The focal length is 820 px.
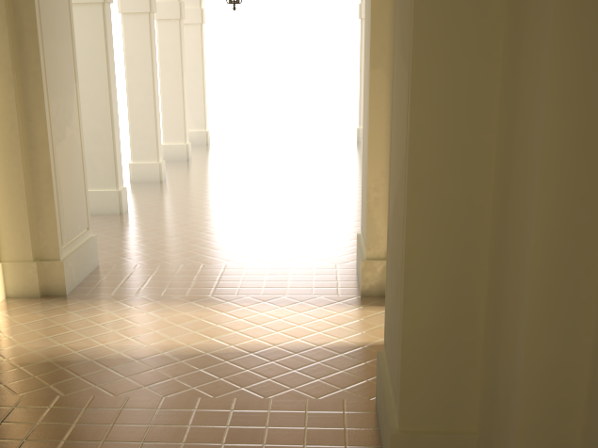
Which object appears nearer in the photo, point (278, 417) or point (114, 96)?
point (278, 417)

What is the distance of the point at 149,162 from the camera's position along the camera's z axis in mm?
18542

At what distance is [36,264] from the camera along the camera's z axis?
9.55 metres

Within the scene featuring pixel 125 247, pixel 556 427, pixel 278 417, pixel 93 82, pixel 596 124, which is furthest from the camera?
pixel 93 82

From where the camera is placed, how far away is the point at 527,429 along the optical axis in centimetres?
406

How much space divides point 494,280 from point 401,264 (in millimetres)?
620

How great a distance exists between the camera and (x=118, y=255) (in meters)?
11.7

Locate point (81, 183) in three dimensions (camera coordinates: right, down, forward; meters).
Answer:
(-2.81, -0.53, 10.64)

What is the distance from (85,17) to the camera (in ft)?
46.7

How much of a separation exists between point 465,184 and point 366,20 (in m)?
5.51

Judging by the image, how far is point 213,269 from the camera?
10862mm

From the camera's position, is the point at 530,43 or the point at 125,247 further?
the point at 125,247

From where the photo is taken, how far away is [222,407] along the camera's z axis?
6511mm

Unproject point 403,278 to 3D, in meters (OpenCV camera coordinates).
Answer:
(0.62, 0.33, 4.98)

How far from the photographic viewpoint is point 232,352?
25.5 feet

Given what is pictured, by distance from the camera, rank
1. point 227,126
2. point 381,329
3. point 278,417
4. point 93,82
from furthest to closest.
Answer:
point 227,126 > point 93,82 > point 381,329 > point 278,417

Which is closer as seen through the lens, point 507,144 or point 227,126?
point 507,144

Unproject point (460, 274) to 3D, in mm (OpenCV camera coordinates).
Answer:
(955, 303, 4947)

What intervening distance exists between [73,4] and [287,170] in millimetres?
7225

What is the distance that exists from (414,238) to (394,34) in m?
1.74

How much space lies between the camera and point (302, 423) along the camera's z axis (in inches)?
245

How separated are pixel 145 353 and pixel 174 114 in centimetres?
1509

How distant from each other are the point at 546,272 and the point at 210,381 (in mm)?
3848
